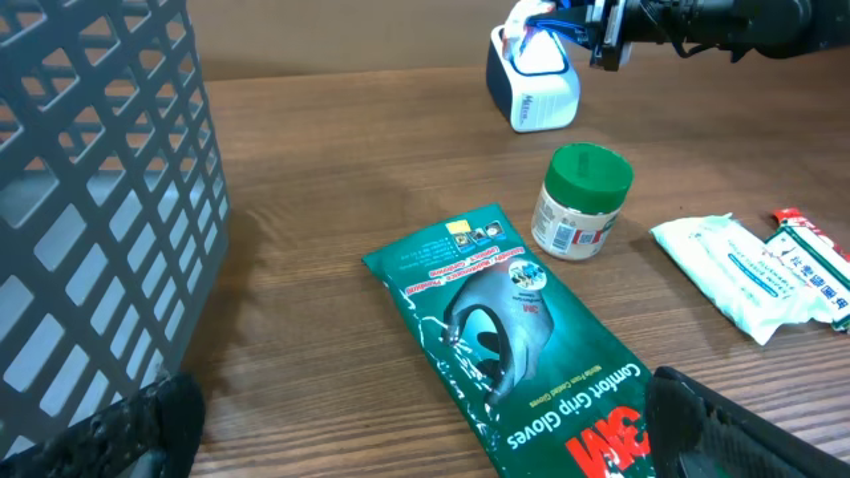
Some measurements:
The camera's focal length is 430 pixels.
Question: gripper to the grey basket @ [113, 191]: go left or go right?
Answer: Left

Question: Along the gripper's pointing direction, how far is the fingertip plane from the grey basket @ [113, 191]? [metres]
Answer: Roughly 0.11 m

